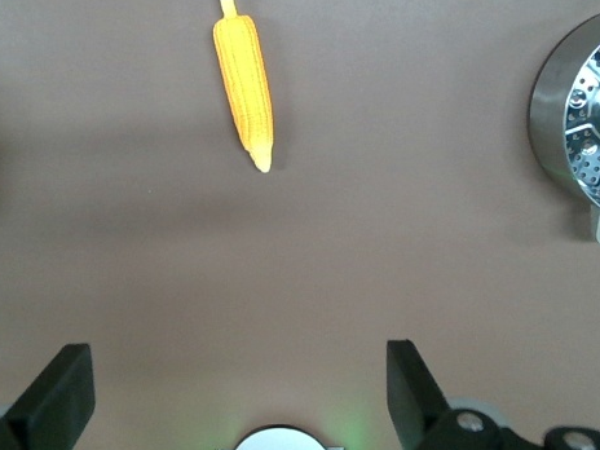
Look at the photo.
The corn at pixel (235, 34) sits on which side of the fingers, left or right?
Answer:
left
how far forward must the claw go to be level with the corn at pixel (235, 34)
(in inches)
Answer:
15.6
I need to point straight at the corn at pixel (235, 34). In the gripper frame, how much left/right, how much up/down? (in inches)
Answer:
left: 1.1, up: 6.2
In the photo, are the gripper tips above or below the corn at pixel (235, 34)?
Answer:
below
